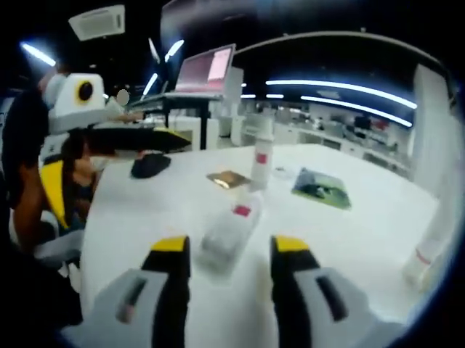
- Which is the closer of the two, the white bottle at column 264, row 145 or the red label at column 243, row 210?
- The red label
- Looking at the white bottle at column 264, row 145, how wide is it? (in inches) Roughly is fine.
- About 1 in
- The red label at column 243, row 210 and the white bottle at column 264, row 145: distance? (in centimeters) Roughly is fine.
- About 12 cm
